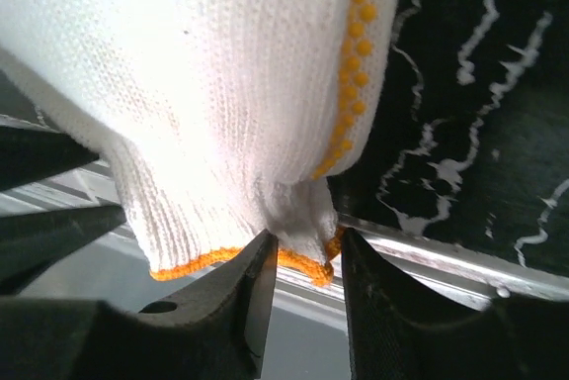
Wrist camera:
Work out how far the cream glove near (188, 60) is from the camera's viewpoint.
Approximately 9.6 cm
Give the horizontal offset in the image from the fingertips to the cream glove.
Left 2.9 cm
